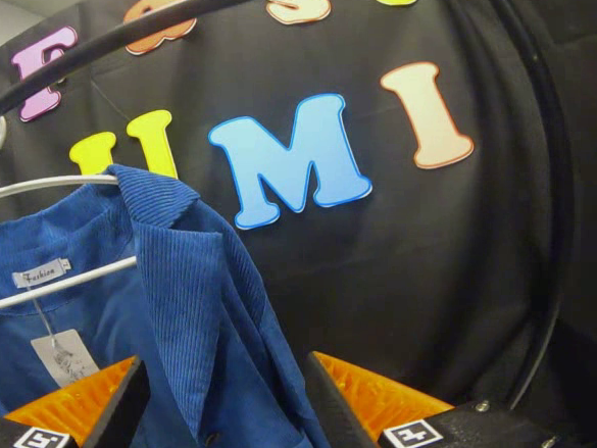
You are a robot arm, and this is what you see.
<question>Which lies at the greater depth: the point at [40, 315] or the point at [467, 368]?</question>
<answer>point at [467, 368]</answer>
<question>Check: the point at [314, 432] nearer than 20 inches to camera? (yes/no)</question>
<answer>yes</answer>
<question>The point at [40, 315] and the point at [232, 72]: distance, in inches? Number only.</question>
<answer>31.1</answer>
